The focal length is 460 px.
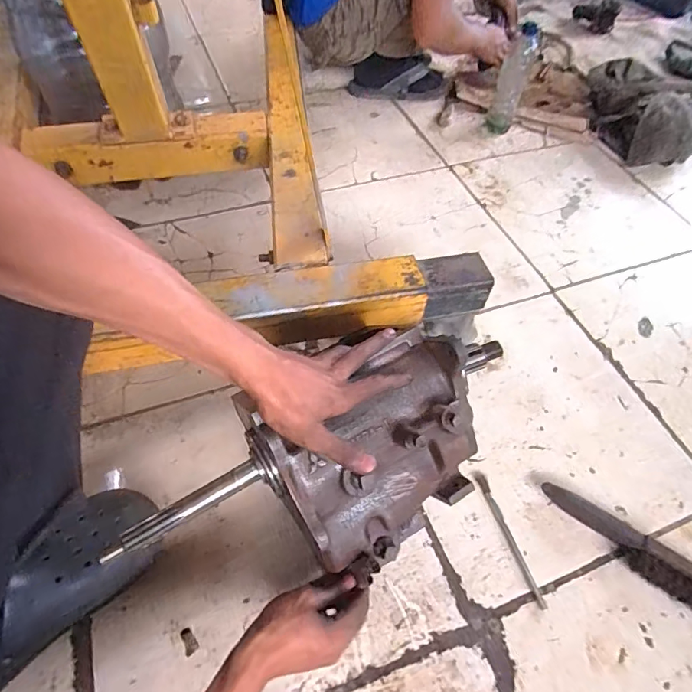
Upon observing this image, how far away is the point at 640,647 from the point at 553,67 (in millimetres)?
1401

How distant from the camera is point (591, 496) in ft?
2.043

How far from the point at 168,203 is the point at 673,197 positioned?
109.4 centimetres

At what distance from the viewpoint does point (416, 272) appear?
61.8 cm

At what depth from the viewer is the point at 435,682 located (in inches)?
19.47

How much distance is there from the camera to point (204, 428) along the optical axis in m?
0.644

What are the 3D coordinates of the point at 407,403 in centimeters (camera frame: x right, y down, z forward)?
(6.2, 5.8, 46.5)

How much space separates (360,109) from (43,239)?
108.7 centimetres

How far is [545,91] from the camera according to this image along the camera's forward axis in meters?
1.272

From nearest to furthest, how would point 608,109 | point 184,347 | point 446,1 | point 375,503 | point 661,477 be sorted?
point 184,347 → point 375,503 → point 661,477 → point 446,1 → point 608,109

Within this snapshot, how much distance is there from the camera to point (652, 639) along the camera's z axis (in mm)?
525

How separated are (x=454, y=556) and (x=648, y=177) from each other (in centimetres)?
97.9

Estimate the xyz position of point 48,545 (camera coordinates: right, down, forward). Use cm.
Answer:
(-30.9, 20.7, 48.1)

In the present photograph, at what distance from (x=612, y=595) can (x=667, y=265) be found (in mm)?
647

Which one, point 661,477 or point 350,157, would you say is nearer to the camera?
point 661,477

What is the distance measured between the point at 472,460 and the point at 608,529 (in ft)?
0.593

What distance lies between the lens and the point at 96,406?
663 millimetres

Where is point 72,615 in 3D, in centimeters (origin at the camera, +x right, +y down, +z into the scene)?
(-28.2, 27.7, 47.6)

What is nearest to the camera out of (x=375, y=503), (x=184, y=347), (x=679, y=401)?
(x=184, y=347)

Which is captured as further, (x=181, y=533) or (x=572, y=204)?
(x=572, y=204)

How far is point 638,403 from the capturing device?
70.9 cm

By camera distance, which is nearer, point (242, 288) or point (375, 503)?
point (375, 503)

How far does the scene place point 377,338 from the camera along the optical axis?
0.464 m
